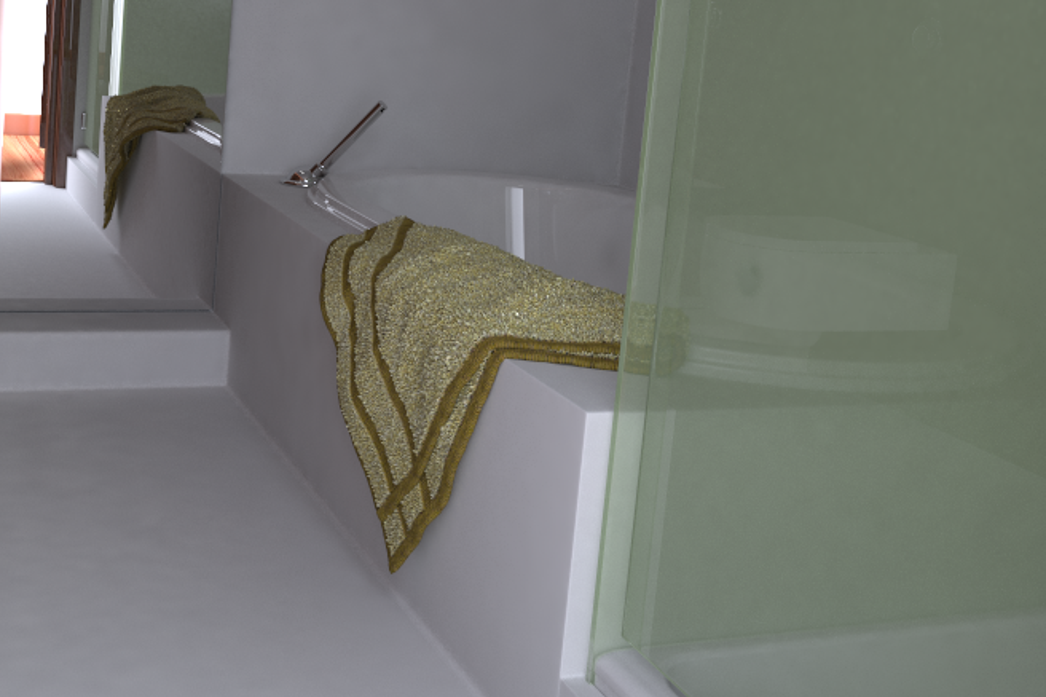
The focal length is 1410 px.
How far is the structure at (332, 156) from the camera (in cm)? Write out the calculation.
Endpoints: (291, 185), (386, 107)
True size ≈ 27.8 cm
Apparent size = √((386 − 291)² + (185 − 107)²) = 123 px
Distance from the camera = focal length × true size / apparent size = 1410 × 27.8 / 123 = 318.7 cm
